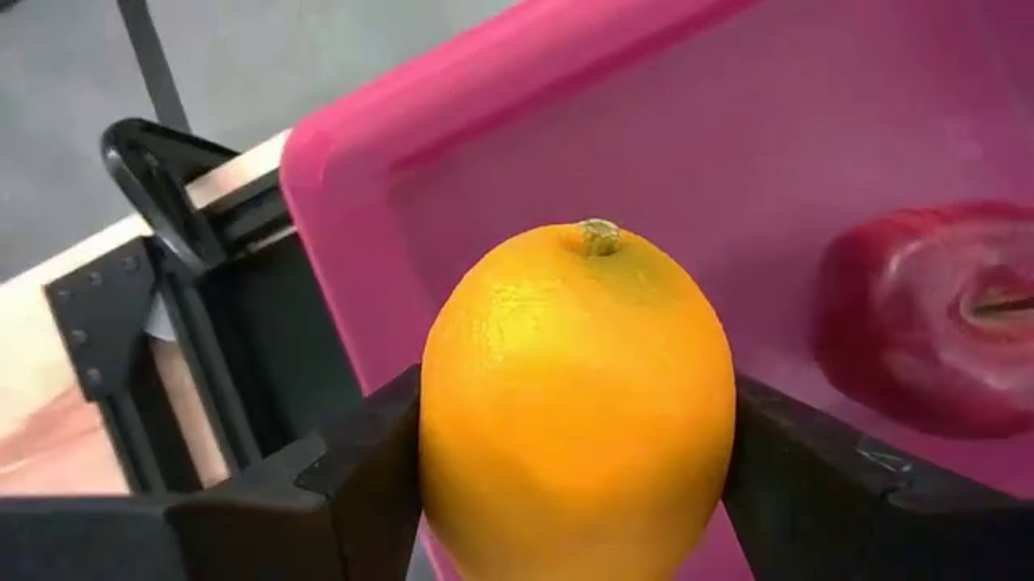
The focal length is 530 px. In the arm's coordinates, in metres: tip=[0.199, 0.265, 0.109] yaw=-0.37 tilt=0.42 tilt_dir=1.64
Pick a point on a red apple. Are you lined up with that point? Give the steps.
Red apple: pixel (924, 313)
Going straight down, the gripper lands at: (570, 386)
Error right in the picture ≈ 0.087 m
Error up in the picture ≈ 0.014 m
Picture right, in the arm's axes = (cos(yaw), sin(yaw)) = (cos(-0.37), sin(-0.37)) = (0.932, -0.362)
Picture up, in the arm's axes = (-sin(yaw), cos(yaw)) = (0.362, 0.932)
Move = error right * picture right + error up * picture up = 0.087 * (0.932, -0.362) + 0.014 * (0.362, 0.932) = (0.086, -0.018) m
Goal = tip + move = (0.199, 0.265) + (0.086, -0.018) = (0.285, 0.247) m
Distance to move = sqrt(0.086^2 + (-0.018)^2) = 0.088 m
Lined up (within 0.02 m)? 0.088 >= 0.02, so no
